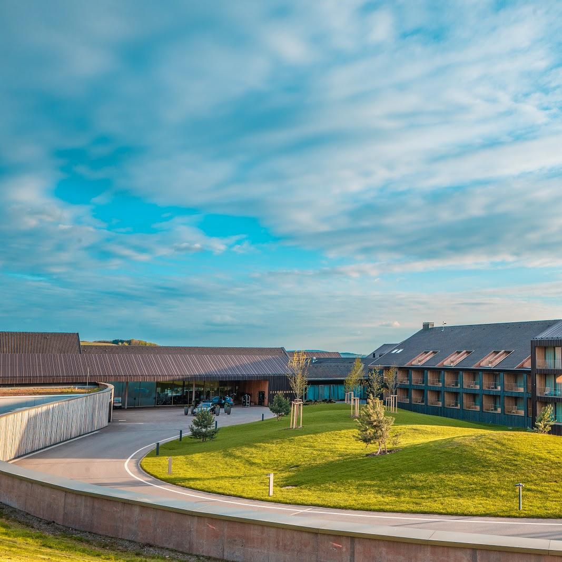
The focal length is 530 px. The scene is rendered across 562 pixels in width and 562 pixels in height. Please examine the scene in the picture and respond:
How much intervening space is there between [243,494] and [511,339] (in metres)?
43.6

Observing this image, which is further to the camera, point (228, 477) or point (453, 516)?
point (228, 477)

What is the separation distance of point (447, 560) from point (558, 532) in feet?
22.5

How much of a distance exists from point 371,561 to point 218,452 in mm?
19427

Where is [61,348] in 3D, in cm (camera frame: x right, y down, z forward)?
(-2437, 750, 5903)

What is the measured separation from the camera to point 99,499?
1251 centimetres

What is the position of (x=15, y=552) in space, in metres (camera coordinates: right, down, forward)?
(-5.02, 5.12, 10.01)

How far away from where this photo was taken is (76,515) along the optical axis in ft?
42.0

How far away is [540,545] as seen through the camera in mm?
9516

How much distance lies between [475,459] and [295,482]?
7340 millimetres

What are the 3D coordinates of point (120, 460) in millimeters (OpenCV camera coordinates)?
(-8228, 9200, 27188)

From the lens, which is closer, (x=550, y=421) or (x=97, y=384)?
(x=550, y=421)

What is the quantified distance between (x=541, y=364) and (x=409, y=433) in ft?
62.9

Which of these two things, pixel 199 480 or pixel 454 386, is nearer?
pixel 199 480

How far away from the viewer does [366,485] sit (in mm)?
20359

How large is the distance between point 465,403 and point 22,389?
41252 mm

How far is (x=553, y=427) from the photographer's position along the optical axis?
42.3 metres

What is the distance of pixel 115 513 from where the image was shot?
40.3 feet

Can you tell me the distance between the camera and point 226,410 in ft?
174

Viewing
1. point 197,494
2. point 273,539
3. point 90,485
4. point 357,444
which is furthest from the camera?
point 357,444

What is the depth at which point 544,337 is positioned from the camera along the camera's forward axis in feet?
153

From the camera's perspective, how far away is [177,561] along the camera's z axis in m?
10.9

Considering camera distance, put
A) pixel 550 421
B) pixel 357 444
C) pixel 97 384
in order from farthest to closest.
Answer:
pixel 97 384, pixel 550 421, pixel 357 444
